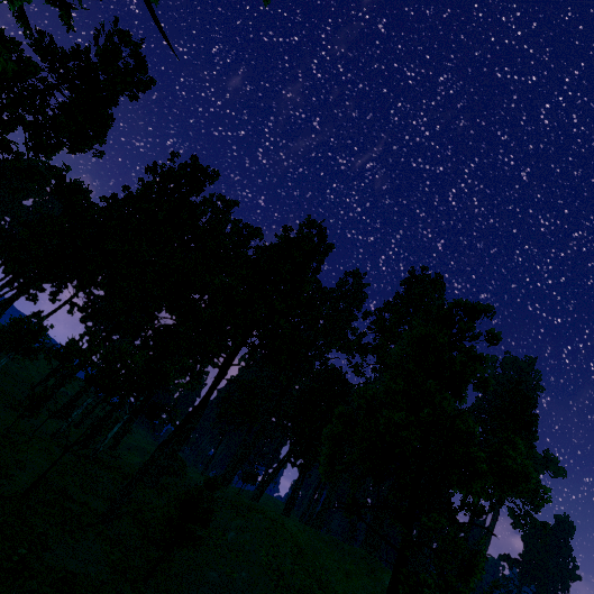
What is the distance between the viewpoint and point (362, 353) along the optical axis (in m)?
50.7

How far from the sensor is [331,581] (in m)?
30.3

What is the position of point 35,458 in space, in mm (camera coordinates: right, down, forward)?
(-16713, 10363, 22210)

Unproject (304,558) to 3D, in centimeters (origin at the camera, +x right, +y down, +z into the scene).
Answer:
(73, 2310, 3032)

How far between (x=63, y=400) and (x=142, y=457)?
1909cm

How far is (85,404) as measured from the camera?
3524 centimetres

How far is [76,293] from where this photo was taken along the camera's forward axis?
5875 centimetres

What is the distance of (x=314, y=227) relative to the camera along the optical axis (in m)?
48.7

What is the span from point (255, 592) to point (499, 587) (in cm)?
5328

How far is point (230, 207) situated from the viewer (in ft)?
173

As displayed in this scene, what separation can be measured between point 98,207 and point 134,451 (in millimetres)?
44784

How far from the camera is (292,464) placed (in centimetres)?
5316

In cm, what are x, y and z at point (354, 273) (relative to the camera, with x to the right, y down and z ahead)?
(1032, -409, 6493)

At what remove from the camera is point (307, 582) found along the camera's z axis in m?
27.4

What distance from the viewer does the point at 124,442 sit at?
65.4 m

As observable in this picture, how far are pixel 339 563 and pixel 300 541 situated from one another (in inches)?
212

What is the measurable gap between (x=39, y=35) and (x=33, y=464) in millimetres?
35061
